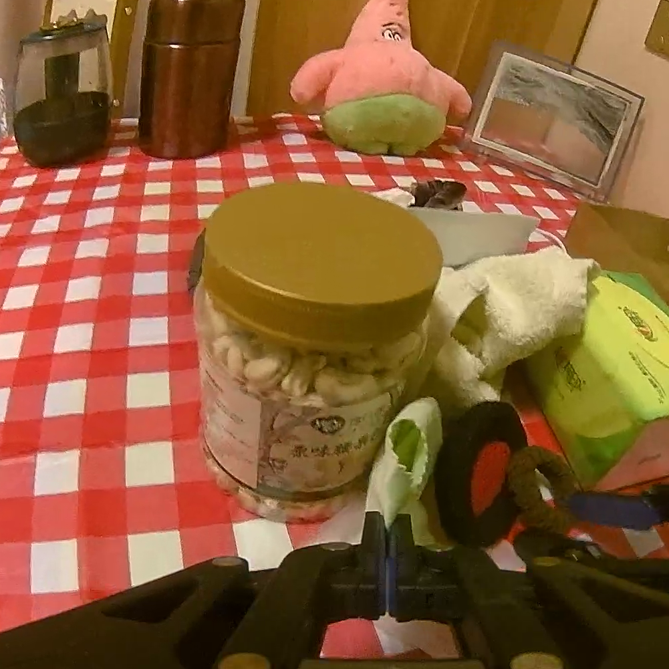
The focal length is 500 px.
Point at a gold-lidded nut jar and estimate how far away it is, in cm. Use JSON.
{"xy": [317, 285], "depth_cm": 15.9}
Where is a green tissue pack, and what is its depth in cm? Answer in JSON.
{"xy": [632, 399], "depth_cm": 24.0}
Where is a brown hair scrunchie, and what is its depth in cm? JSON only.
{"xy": [528, 463], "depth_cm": 26.0}
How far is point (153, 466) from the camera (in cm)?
24.5
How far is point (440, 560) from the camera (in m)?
0.107
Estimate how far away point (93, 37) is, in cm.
35.5
